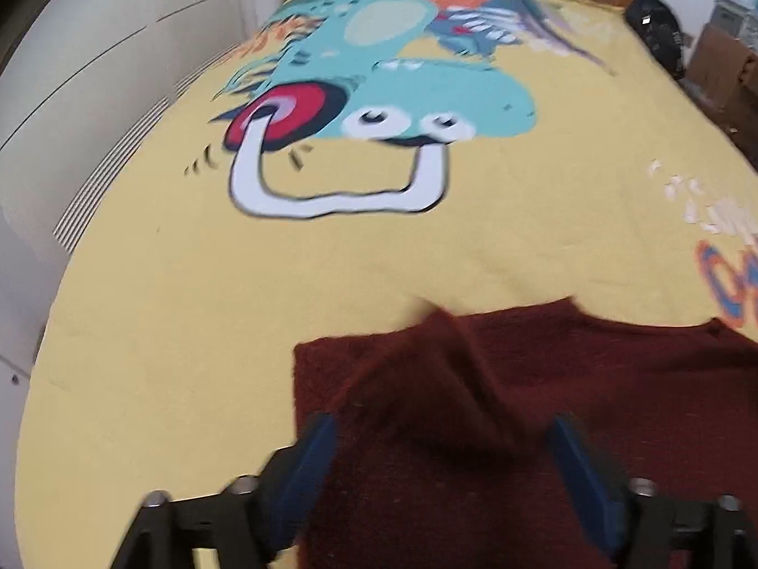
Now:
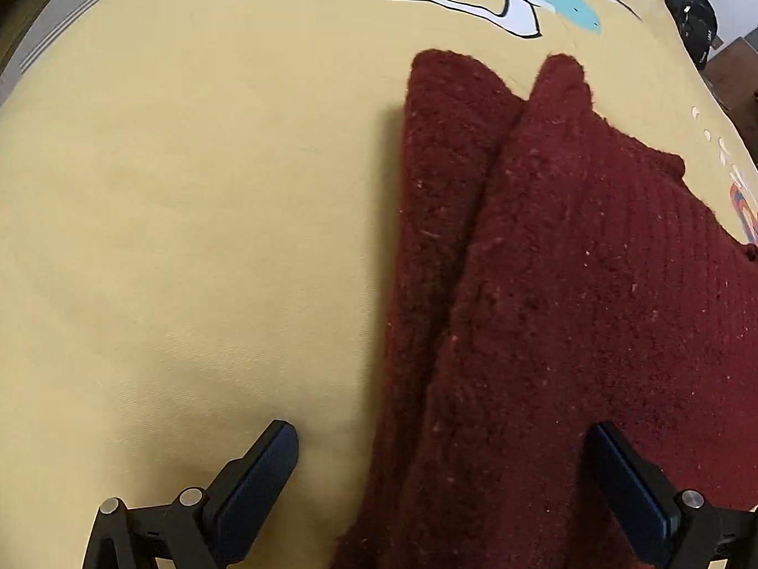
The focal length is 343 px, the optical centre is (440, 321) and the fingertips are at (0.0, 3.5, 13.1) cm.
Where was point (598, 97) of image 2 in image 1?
[498, 249]
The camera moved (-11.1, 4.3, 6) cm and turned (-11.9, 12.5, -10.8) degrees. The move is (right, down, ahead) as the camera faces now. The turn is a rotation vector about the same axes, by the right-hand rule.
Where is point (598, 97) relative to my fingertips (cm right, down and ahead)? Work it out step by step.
Match in image 1: (498, 249)
Lens distortion: too large to triangulate
Estimated depth: about 20.7 cm
Right of the camera: about 12.5 cm
Down from the camera: about -17.7 cm
Offset = (right, down, depth) - fingertips = (12.5, -17.7, 20.7) - (0.0, 3.5, 13.1) = (12.5, -21.2, 7.6) cm
Between the fingers? no
